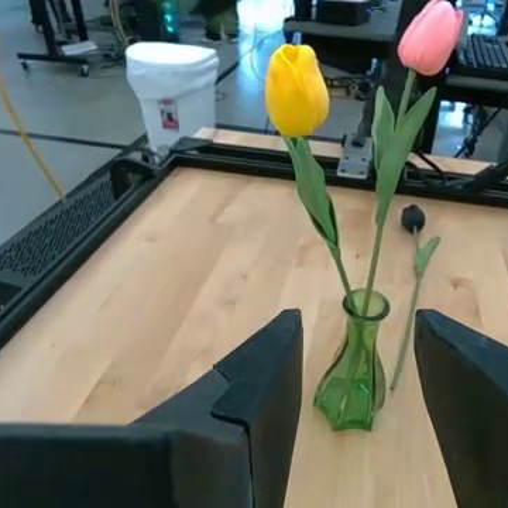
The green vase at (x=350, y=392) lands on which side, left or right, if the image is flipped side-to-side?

left

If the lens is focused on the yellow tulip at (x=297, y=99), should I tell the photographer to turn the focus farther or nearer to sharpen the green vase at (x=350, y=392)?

farther

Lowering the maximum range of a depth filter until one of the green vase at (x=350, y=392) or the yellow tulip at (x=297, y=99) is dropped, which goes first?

the green vase

